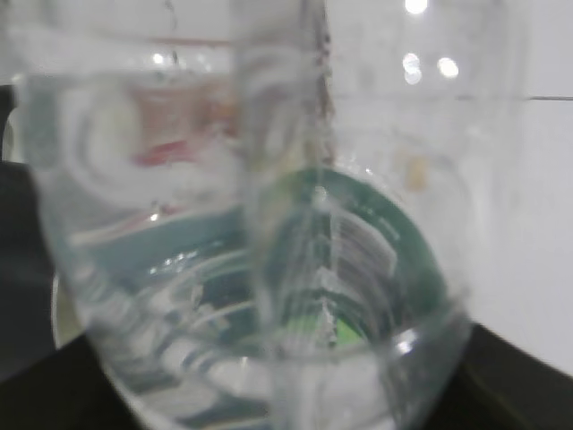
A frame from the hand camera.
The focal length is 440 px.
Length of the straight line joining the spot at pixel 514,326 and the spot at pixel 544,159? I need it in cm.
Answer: ~10.2 centimetres
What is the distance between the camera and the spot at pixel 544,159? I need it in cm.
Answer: ~26.6 centimetres
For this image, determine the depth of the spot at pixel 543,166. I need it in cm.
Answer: ~26.6 centimetres
